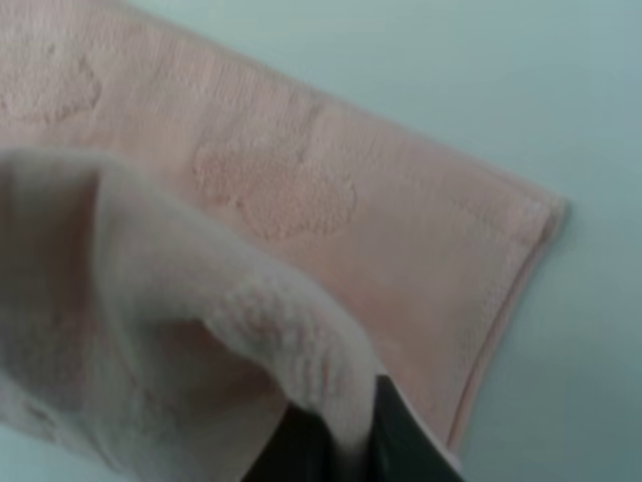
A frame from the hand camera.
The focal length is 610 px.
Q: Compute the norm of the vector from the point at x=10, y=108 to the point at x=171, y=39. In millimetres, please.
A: Best guess: 57 mm.
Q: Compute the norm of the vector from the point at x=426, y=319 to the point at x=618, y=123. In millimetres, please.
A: Best guess: 90 mm.
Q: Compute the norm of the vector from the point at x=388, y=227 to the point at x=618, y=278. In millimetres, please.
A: Best guess: 76 mm.
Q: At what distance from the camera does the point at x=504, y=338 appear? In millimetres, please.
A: It's 197 mm away.
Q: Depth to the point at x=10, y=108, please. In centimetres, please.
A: Depth: 20.3 cm.
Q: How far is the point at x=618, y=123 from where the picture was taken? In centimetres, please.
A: Depth: 20.3 cm.
